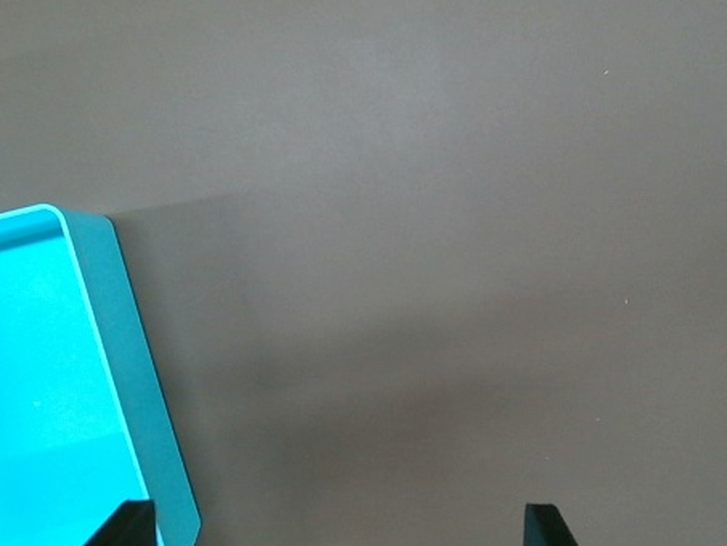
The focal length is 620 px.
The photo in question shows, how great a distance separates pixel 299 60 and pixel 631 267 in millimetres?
337

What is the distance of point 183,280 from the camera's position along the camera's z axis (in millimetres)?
546

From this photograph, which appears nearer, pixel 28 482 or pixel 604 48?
pixel 604 48

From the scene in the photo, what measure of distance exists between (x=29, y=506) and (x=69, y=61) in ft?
1.312

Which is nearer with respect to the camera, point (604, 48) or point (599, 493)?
point (604, 48)

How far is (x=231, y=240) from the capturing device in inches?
21.32

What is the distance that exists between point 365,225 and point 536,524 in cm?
41.5

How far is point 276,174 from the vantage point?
1.752 ft

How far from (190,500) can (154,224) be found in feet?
0.812

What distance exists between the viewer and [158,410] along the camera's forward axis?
53.6 cm

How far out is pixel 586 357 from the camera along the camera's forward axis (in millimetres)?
549

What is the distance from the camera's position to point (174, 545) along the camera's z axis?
49.1 centimetres

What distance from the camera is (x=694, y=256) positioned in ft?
1.761

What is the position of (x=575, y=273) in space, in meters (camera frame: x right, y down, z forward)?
(0.186, 0.001, 0.540)

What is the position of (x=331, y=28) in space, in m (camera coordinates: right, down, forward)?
(-0.026, -0.203, 0.519)

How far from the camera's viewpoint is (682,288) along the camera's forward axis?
1.773ft

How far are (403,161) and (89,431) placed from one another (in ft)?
1.218

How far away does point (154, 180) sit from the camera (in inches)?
21.12

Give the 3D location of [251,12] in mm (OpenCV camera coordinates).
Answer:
(-93, -216, 518)

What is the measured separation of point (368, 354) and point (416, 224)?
0.122 metres
